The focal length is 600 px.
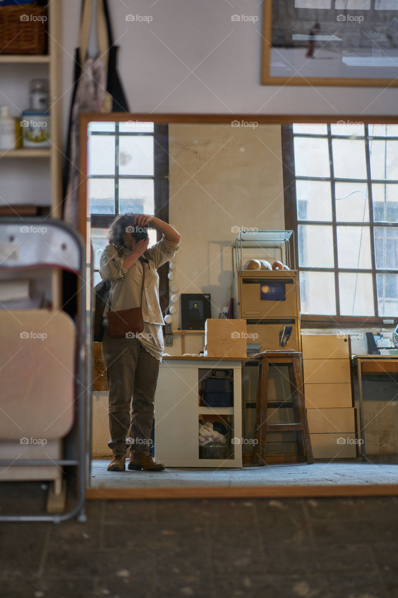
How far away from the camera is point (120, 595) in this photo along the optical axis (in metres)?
1.95

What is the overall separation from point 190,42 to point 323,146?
88.1 inches

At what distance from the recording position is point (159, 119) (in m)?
2.50

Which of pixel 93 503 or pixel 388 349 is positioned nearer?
pixel 93 503

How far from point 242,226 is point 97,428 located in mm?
1855

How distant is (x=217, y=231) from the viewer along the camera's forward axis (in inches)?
182

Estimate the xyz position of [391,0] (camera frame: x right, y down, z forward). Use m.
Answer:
(0.82, -1.26, 2.56)

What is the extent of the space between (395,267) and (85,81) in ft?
7.02

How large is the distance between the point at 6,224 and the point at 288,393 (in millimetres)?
2579

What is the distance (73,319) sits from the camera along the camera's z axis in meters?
2.44

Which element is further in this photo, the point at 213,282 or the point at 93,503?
the point at 213,282

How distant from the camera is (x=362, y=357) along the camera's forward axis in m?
4.09

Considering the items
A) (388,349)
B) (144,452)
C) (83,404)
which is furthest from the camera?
(388,349)

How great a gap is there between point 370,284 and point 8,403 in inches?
114

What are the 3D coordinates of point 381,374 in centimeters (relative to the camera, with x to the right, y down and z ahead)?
(125, 51, 411)

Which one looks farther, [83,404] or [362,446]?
[362,446]

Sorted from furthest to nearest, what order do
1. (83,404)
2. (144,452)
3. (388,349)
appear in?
(388,349) > (144,452) > (83,404)

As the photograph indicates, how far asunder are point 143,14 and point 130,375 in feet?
6.05

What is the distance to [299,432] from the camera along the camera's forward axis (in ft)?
13.3

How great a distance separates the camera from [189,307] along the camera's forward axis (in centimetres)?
444

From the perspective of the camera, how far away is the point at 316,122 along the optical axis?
2.52 meters

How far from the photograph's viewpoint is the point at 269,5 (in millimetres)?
2518

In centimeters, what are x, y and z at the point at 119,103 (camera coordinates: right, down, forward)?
(-32, -80, 248)
